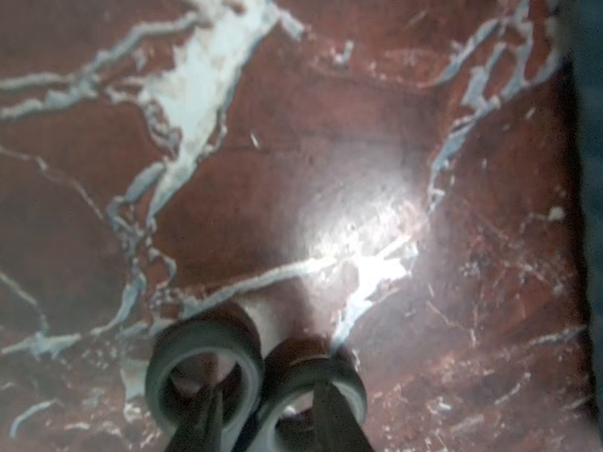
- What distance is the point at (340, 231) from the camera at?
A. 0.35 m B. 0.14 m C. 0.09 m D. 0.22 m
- C. 0.09 m
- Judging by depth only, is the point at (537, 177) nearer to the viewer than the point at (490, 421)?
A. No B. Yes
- B. Yes
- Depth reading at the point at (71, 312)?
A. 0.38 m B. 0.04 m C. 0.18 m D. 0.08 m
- D. 0.08 m
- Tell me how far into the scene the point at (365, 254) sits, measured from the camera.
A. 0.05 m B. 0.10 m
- B. 0.10 m
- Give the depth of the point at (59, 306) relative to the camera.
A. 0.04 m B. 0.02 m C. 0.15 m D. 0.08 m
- D. 0.08 m
